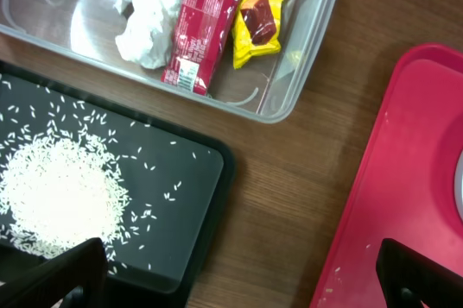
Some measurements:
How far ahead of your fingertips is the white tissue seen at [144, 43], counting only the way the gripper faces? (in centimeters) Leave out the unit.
18.6
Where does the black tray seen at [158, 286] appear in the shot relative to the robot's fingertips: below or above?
below
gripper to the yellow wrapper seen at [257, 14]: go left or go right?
right
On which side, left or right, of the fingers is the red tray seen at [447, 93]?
right
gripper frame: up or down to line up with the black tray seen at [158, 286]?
down
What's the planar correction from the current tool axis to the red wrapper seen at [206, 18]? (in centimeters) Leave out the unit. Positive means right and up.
(-3.4, 7.1)
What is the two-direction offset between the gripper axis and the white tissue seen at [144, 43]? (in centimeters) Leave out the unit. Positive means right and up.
(-8.5, 5.2)
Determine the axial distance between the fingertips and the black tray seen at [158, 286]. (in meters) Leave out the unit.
0.133
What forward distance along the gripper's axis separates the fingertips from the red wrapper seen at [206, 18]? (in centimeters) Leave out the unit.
20.7
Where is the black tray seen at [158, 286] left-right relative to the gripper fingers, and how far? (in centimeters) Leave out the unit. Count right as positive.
-9.1
